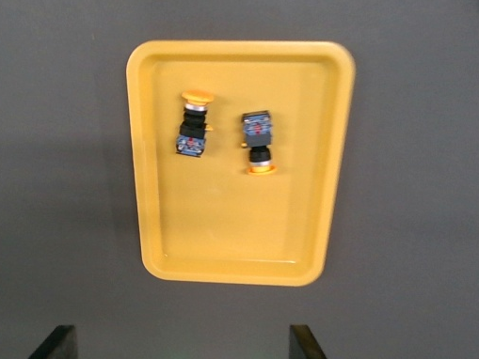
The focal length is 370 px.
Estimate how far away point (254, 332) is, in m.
0.625
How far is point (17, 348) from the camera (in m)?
0.692
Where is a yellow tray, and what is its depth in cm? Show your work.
Pixel: (217, 223)
Edge pixels: (240, 41), (240, 283)
Apparent size = 283 - 41 = 242 px
Physical size ~ 33.5 cm
Distance from the camera = focal length * physical size / apparent size = 370 * 33.5 / 242 = 51.2 cm
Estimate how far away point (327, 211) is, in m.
0.492
